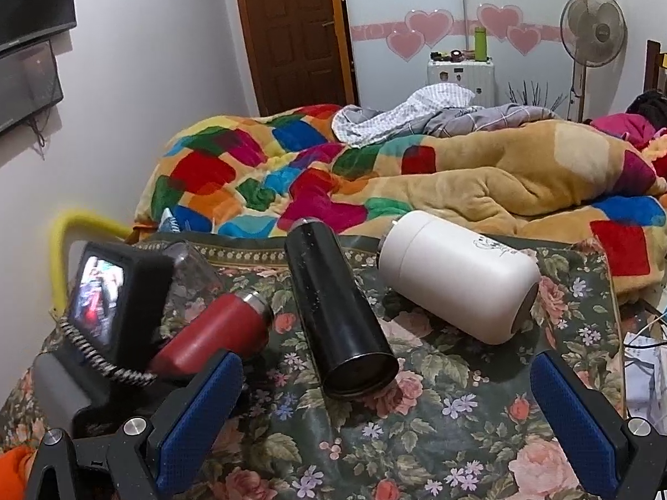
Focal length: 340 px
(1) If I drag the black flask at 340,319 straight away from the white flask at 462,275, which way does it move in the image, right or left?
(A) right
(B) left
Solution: B
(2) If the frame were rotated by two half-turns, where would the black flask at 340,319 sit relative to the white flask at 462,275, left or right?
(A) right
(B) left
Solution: B
